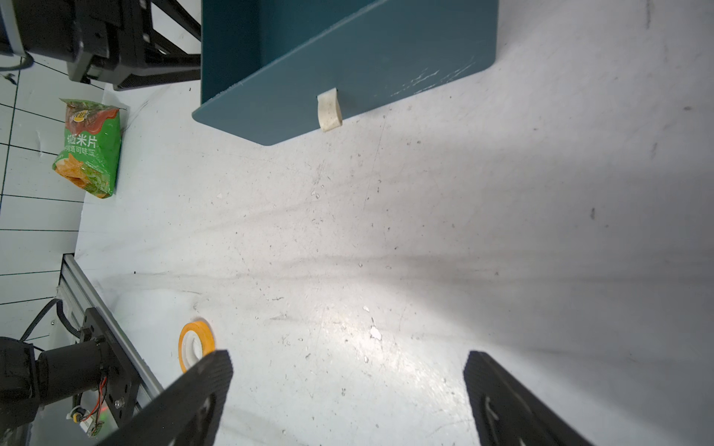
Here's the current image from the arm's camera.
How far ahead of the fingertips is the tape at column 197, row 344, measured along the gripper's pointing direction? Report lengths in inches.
4.7 in
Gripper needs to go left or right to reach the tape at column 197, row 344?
left
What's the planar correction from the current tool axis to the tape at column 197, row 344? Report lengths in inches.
left by 6.4 in; down by 5.4 in
